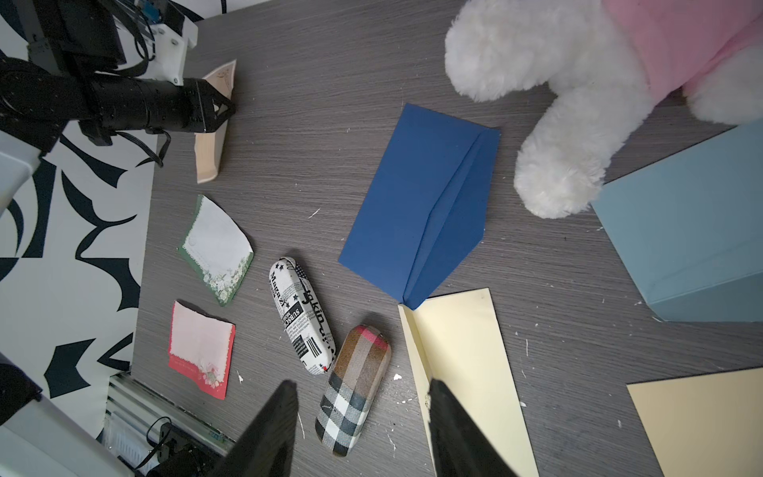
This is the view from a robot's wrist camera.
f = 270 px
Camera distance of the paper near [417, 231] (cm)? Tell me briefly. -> Along the camera's viewing axis, the paper near [417, 231] is 33.7 cm out.
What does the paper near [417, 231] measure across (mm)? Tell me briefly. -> From the image, the width of the paper near [417, 231] is estimated at 156 mm.
